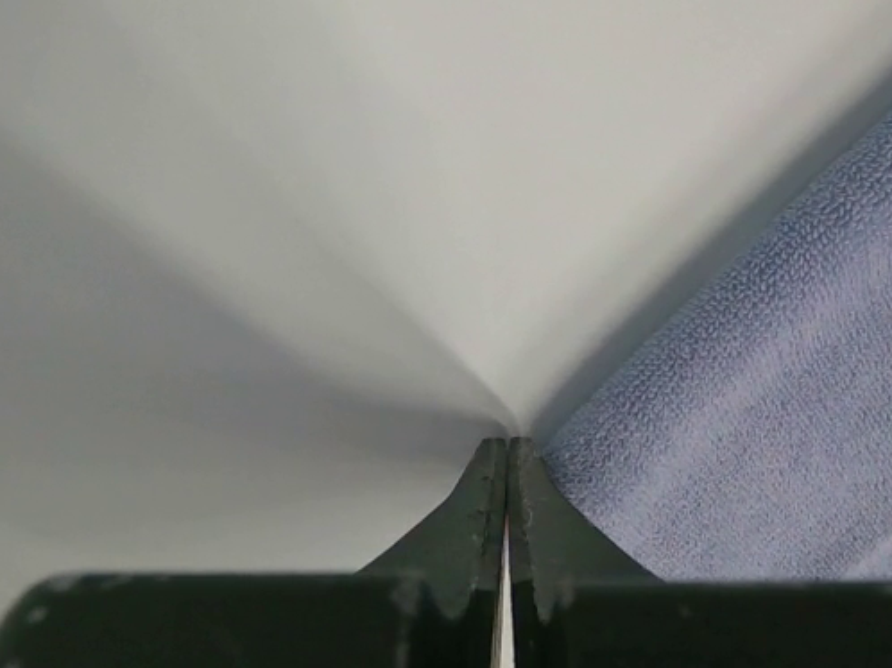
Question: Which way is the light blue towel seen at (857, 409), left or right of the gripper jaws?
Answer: For the light blue towel seen at (857, 409), it's right.

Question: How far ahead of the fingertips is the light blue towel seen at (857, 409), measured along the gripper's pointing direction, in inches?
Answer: 0.7 inches in the pointing direction.

